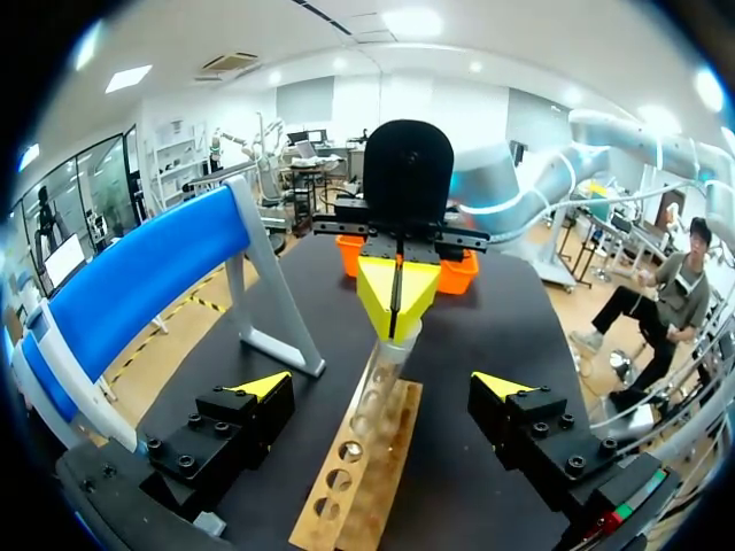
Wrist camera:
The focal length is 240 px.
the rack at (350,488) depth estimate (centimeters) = 15.0
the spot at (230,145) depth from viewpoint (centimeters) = 375.8
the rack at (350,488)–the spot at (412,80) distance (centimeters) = 560.4
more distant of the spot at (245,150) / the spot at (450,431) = spot at (245,150)
